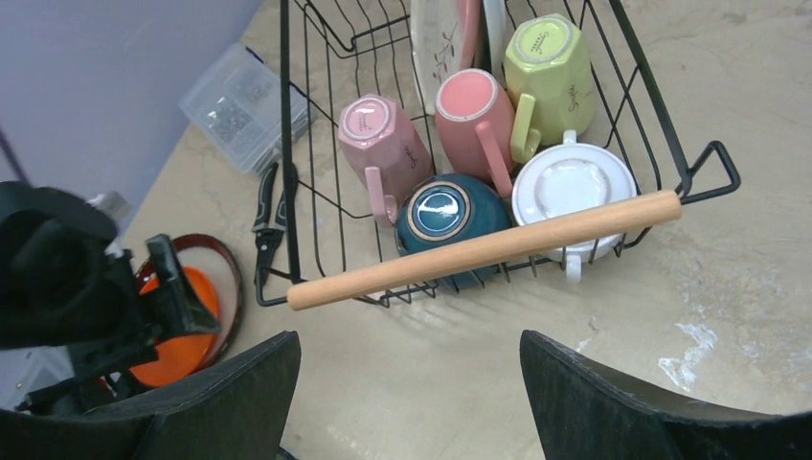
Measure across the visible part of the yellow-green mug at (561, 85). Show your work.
Actual size ~ 8.0 cm
Endpoints: (508, 90), (593, 83)
Size in pixels = sqrt((593 - 508)**2 + (90 - 83)**2) = 85 px
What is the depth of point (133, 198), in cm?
66.7
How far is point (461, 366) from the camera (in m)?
0.43
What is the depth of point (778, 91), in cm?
41.2
